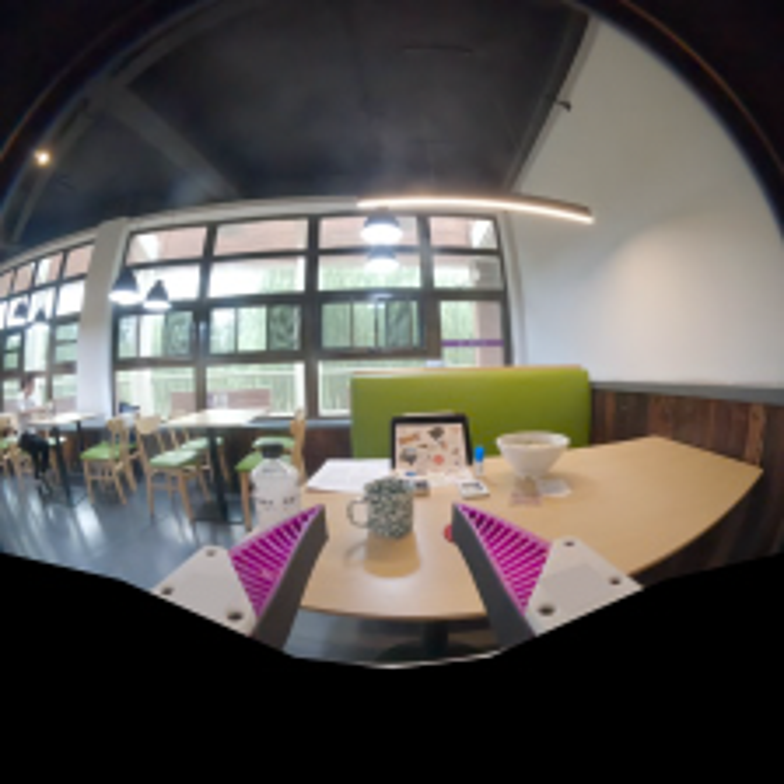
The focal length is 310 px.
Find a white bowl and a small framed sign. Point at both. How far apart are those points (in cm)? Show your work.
White bowl: at (533, 456), depth ≈ 67.8 cm
Small framed sign: at (428, 442), depth ≈ 91.1 cm
Offset across the image ≈ 23.5 cm
Depth offset = 91.1 − 67.8 = 23.3 cm
Distance = √(offset across the image² + depth offset²) = √(23.5² + 23.3²) = 33.1 cm
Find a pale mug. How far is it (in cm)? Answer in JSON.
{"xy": [383, 512], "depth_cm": 49.3}
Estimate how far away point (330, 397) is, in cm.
298.1
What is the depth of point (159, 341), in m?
2.608
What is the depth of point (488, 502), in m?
0.604
